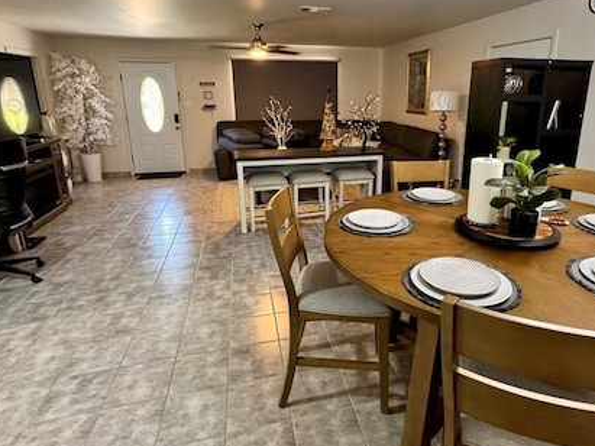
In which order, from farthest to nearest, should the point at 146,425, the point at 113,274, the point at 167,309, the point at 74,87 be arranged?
the point at 74,87
the point at 113,274
the point at 167,309
the point at 146,425

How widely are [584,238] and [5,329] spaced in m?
3.21

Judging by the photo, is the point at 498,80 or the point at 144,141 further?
the point at 144,141

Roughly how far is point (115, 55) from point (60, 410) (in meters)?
5.92

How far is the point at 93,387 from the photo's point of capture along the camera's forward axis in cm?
199

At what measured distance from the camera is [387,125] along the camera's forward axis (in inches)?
259

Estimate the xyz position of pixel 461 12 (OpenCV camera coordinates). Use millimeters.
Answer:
(1788, -2296, 3561)

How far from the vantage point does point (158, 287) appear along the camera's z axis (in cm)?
288

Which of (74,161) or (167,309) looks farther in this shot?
(74,161)

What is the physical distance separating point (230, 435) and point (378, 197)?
4.36ft

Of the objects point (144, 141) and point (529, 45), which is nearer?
point (529, 45)

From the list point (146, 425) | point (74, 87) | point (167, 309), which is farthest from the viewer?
point (74, 87)

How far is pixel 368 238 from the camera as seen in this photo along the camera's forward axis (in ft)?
4.99

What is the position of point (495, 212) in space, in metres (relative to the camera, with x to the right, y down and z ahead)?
(0.87, -0.05, 1.49)

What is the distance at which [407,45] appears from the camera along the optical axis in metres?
5.79

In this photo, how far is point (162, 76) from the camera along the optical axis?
6422 millimetres

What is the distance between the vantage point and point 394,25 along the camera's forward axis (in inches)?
171

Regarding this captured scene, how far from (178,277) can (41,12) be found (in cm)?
325

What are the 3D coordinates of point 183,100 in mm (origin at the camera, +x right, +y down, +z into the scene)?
(-1981, -2230, 6603)

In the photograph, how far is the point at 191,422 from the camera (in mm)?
1750

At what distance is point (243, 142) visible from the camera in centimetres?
613

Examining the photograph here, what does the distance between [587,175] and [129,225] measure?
419 cm

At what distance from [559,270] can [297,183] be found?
2.69 meters
